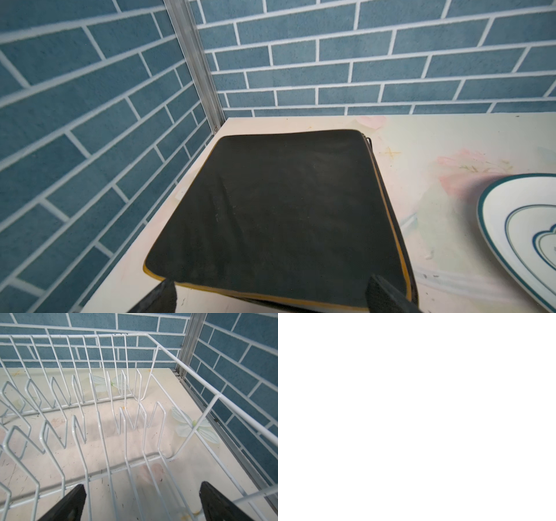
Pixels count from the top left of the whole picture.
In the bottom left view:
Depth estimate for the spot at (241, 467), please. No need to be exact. Approximately 19 cm
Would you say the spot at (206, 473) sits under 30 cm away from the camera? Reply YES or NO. YES
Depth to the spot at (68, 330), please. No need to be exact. Approximately 34 cm
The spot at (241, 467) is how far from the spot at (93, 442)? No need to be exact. Approximately 25 cm
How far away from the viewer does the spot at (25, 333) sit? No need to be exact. Approximately 33 cm
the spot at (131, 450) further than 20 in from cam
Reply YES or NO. NO
